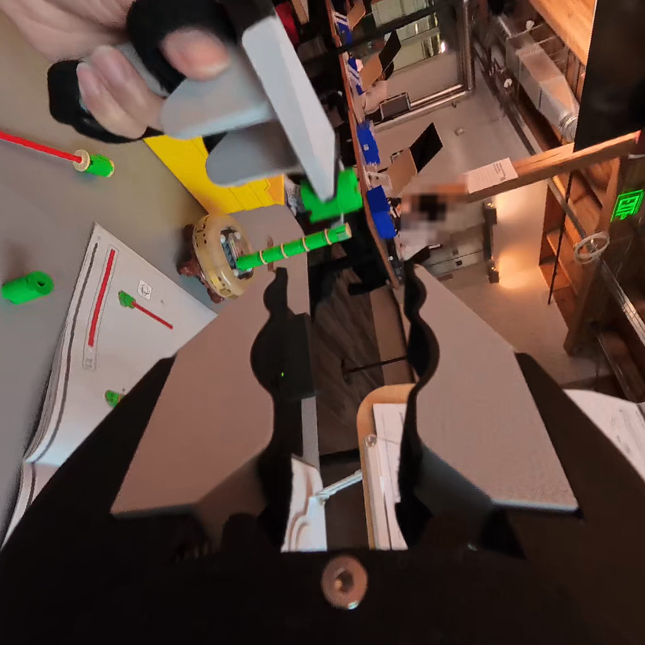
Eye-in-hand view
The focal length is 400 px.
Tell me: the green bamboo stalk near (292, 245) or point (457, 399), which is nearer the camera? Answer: Point (457, 399), I think.
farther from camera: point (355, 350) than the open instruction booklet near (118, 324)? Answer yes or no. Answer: Yes.
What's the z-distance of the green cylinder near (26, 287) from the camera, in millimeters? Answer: 261 millimeters, roughly.
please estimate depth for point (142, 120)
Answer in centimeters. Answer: Point (142, 120) sits about 19.5 centimeters away.
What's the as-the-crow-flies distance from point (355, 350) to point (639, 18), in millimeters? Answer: Approximately 3316 millimeters.
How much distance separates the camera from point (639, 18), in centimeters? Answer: That's 230.7 centimeters.
